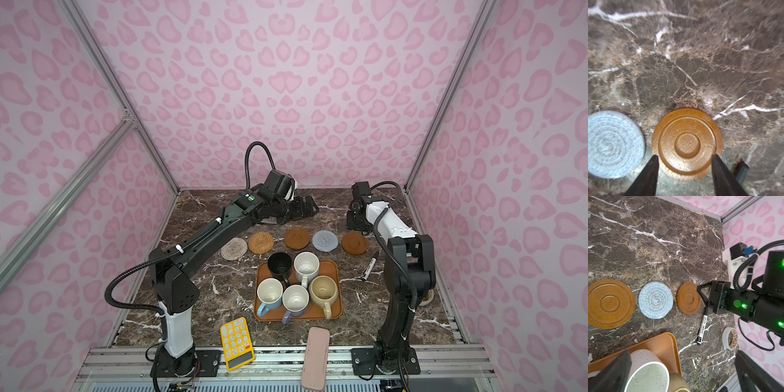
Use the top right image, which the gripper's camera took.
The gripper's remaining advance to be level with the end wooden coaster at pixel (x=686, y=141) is 6.3 centimetres.
